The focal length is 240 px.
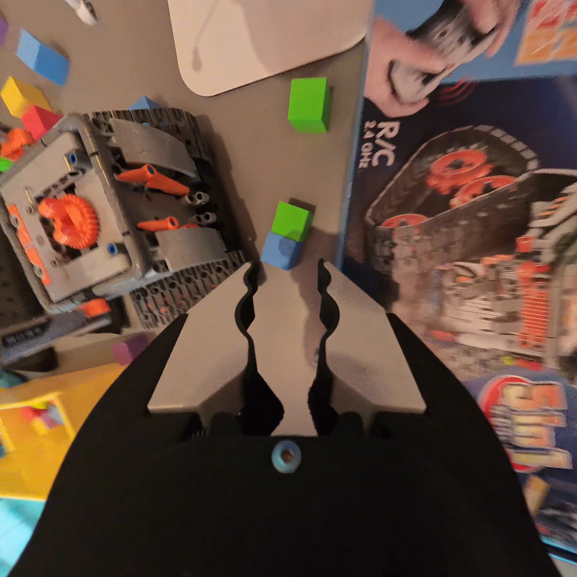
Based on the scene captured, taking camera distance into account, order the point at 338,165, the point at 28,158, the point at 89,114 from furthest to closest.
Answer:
1. the point at 89,114
2. the point at 338,165
3. the point at 28,158

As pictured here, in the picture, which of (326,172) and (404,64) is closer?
(404,64)

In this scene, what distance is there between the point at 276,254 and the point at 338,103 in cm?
12.4

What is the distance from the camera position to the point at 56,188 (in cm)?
13.6

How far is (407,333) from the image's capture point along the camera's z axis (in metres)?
0.084

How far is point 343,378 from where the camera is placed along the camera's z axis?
0.069 m

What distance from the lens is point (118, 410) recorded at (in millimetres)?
61

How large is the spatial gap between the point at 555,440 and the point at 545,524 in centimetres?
5.8

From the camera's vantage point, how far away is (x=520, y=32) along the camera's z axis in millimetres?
108

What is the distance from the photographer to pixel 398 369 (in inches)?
2.81

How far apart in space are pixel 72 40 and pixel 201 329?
1.162 ft

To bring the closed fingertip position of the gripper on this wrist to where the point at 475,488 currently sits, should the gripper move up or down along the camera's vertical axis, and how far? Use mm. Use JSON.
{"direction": "down", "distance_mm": 55}

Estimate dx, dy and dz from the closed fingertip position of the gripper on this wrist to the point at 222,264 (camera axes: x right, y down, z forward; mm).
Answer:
(-53, -3, 40)

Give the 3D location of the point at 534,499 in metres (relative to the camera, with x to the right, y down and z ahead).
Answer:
(0.146, 0.125, 0.144)

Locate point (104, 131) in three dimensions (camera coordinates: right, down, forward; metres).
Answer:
(-0.099, -0.085, 0.130)

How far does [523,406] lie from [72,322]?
0.836 feet

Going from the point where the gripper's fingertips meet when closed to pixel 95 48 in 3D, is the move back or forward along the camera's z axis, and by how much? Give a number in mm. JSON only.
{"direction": "forward", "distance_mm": 83}

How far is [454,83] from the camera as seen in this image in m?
0.117

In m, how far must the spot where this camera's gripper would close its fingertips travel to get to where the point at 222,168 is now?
0.133

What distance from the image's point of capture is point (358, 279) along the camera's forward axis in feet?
0.487

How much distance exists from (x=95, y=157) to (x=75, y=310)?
0.082 metres

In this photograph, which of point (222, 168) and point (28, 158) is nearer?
point (28, 158)

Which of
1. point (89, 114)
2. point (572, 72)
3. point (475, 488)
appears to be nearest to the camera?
point (475, 488)

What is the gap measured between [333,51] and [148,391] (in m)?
0.239

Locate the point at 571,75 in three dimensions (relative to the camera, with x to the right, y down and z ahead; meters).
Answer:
(0.123, -0.093, 0.106)

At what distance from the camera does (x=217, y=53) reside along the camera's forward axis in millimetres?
200
